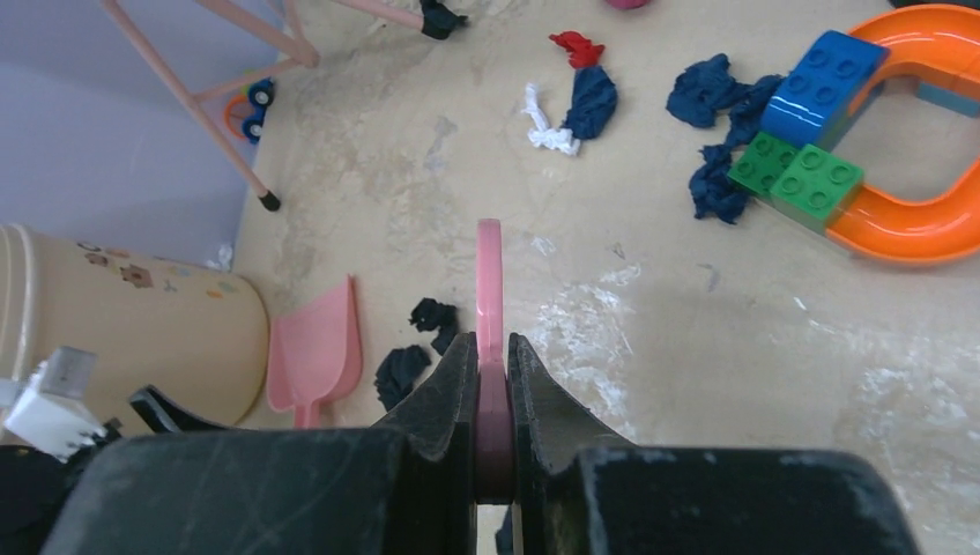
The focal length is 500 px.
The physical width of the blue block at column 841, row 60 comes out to 34 mm.
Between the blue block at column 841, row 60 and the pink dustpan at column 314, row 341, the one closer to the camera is the blue block.
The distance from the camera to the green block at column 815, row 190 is 261 mm.
